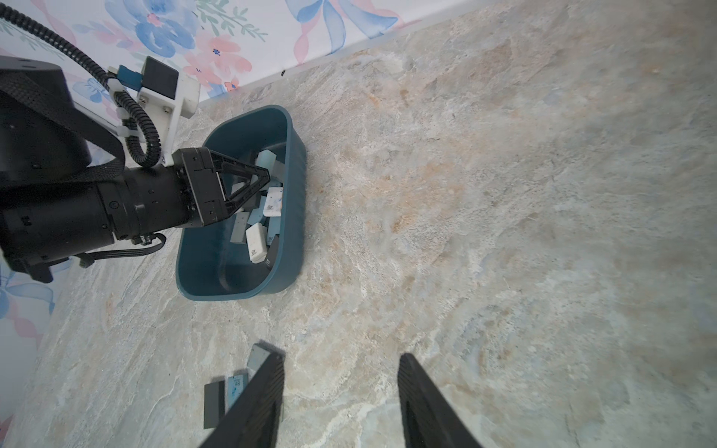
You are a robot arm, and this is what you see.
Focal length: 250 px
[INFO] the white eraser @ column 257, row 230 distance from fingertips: 27.5 cm
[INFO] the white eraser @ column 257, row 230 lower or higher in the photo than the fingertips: higher
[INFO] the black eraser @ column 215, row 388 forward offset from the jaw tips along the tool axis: 13.1 cm
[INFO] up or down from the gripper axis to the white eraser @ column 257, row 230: down
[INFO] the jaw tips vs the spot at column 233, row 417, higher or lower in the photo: higher
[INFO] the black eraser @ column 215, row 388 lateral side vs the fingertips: left
